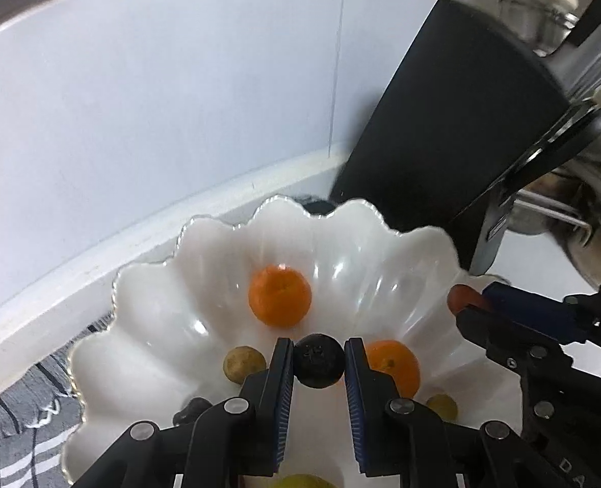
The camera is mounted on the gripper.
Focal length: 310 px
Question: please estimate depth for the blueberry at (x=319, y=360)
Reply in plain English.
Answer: 11.2 cm, roughly.

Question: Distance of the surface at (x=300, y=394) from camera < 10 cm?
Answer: No

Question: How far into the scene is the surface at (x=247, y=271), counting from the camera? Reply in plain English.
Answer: 22.9 cm or so.

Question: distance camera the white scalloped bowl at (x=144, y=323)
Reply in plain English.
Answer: That's 18.3 cm.

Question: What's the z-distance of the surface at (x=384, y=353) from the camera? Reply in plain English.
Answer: The camera is 17.4 cm from the surface at (x=384, y=353).

